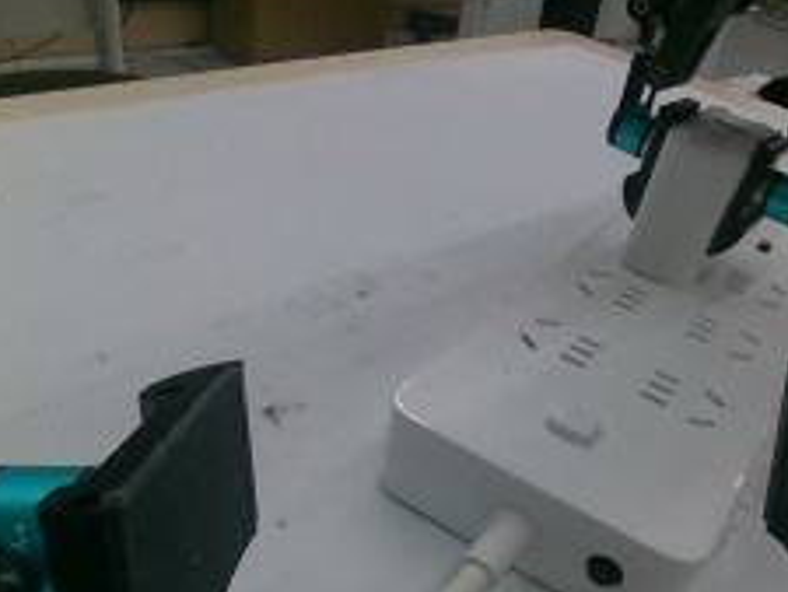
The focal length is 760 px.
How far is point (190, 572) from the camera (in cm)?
8.3
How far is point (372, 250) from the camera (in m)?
0.315
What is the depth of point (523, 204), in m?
0.373
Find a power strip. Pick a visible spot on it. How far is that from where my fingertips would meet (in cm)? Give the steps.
Where the fingertips would meet: at (510, 453), depth ≈ 11.4 cm
Power strip: at (590, 415), depth ≈ 19.8 cm
Forward = object depth - fingertip depth = 19.8 - 11.4 = 8.4 cm
Right of the fingertips ≈ 2.8 cm
Down from the fingertips ≈ -0.4 cm
Straight-line distance = √(forward² + right² + down²) = √(8.4² + 2.8² + (-0.4)²) = 8.9 cm
